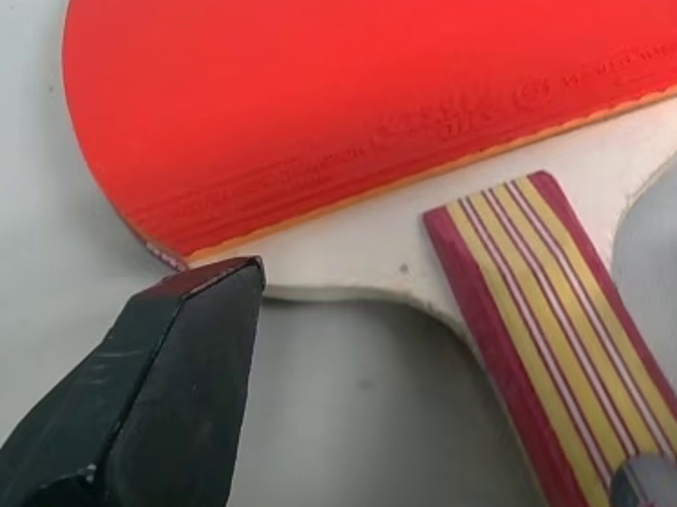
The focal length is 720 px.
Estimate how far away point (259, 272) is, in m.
0.103
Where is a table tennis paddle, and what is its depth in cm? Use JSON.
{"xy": [382, 9], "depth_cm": 14.6}
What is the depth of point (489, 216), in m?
0.119
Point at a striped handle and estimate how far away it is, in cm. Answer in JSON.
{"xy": [636, 487], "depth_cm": 9.1}
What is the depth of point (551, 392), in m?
0.099
